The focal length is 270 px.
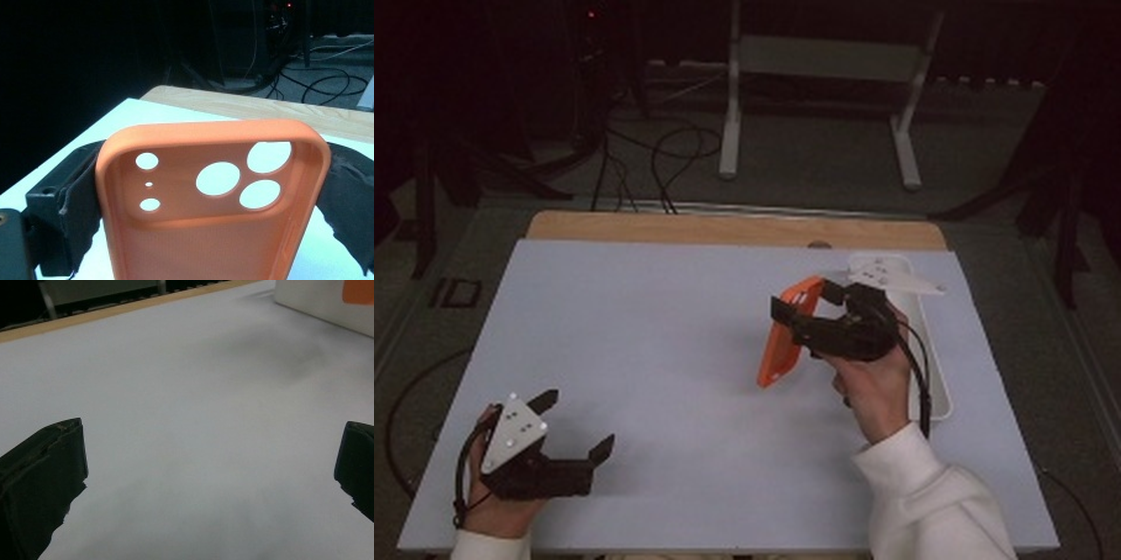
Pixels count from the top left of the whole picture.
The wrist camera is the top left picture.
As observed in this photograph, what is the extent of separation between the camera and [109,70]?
1.29 m

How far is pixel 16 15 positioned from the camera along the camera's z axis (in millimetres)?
916

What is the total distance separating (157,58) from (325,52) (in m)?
1.16

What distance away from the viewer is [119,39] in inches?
51.02

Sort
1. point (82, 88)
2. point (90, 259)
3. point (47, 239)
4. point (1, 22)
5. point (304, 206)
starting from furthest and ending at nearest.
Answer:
1. point (82, 88)
2. point (1, 22)
3. point (90, 259)
4. point (304, 206)
5. point (47, 239)

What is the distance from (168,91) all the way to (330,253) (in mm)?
479

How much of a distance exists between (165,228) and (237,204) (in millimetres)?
27

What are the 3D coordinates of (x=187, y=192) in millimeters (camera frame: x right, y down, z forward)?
(0, 18, 91)

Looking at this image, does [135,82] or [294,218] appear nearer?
[294,218]

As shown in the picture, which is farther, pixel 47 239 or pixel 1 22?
pixel 1 22

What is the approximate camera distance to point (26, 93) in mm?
982

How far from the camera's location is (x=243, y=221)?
9.6 centimetres

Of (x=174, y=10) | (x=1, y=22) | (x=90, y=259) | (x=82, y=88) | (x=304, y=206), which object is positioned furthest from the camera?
(x=174, y=10)

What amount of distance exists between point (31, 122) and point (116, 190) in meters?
1.10

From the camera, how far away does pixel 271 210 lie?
9.7 cm

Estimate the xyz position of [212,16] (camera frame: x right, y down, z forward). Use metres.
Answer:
(0.135, -0.642, 1.398)

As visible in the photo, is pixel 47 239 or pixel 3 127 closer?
pixel 47 239

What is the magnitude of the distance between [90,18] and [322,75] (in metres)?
1.33

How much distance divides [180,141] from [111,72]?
1.32 m

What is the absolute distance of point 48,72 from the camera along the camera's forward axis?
1041 mm

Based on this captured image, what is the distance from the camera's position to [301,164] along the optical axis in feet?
0.29

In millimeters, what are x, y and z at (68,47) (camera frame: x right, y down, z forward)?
(-488, -382, 1097)

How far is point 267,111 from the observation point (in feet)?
1.59
